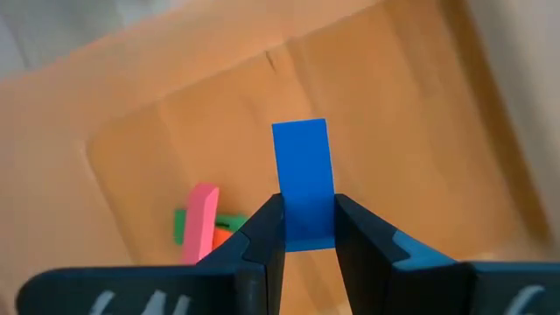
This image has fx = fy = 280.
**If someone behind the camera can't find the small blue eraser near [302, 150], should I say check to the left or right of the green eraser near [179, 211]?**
Right.

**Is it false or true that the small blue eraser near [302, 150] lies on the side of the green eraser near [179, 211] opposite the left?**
True.

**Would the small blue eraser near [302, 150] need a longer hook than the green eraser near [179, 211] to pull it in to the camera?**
No.

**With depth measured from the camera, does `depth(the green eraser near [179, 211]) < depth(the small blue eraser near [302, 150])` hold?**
No.

